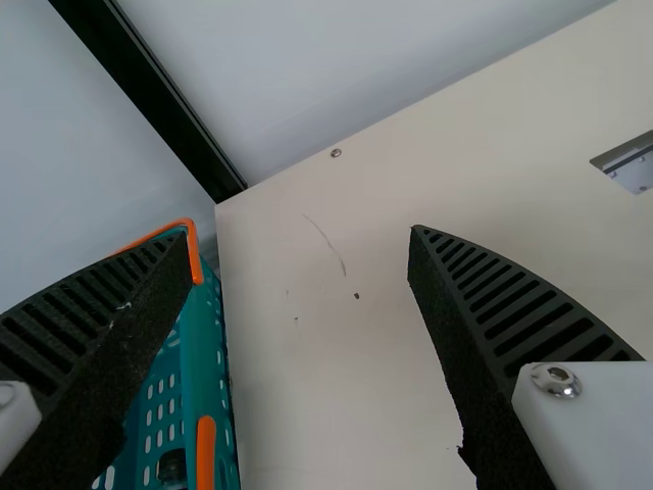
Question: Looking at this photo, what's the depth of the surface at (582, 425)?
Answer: Maybe 6.1 centimetres.

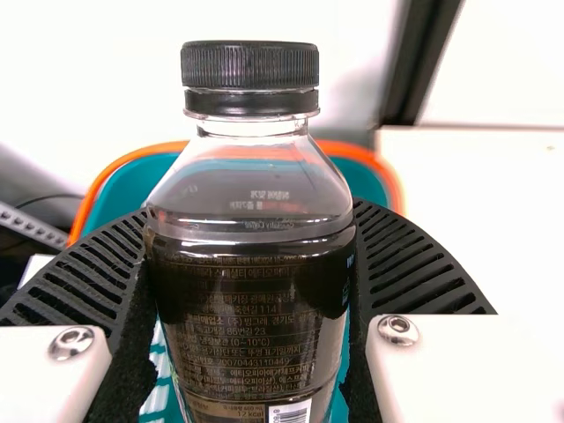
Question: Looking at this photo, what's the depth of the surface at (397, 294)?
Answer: Maybe 8.5 centimetres.

